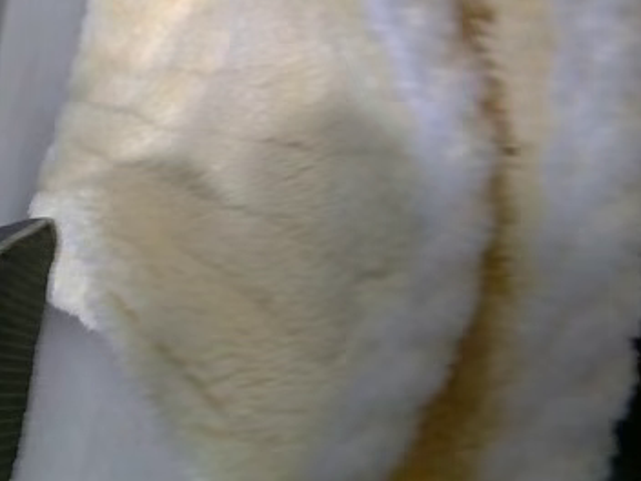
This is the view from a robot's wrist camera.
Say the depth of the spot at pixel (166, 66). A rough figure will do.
Its depth is about 14 centimetres.
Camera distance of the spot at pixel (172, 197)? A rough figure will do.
12 centimetres or so.
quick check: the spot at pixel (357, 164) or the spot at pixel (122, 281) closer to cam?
The spot at pixel (357, 164) sits closer.
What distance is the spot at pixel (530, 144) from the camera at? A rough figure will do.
7 centimetres or so.
